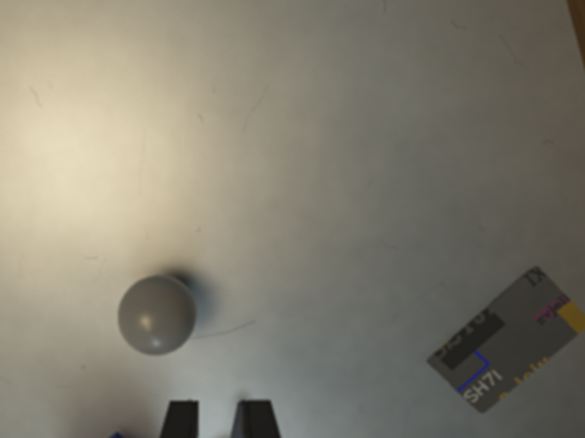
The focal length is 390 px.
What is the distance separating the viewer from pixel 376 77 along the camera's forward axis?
8.64 inches

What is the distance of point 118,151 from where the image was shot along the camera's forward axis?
7.91 inches

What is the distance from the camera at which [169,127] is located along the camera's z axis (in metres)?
0.204

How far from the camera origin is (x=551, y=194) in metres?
0.250

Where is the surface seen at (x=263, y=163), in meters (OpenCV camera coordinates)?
(-0.018, -0.031, 0.217)

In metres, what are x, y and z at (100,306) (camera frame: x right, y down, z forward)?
(-0.116, 0.052, 0.215)

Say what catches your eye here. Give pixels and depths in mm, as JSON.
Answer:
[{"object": "card", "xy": [508, 340], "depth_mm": 263}, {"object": "ball", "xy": [157, 315], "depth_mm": 181}]

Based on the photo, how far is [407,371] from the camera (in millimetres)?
257

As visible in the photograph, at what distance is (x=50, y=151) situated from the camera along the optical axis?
0.636ft

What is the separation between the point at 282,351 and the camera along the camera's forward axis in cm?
24.0

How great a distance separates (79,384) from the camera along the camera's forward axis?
22.1 cm

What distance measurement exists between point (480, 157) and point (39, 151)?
0.805 ft
